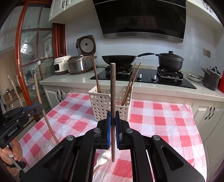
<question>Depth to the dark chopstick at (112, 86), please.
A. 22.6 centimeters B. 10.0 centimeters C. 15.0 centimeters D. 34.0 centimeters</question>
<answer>B. 10.0 centimeters</answer>
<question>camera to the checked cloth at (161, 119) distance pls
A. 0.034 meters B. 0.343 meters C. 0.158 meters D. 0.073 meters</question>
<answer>B. 0.343 meters</answer>
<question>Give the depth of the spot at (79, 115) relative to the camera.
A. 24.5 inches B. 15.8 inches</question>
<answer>B. 15.8 inches</answer>
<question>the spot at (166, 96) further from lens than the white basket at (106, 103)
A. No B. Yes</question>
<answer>B. Yes</answer>
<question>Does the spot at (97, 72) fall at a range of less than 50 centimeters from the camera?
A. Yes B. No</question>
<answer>B. No</answer>
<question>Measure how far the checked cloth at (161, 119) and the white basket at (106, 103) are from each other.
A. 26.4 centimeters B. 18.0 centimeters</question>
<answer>A. 26.4 centimeters</answer>
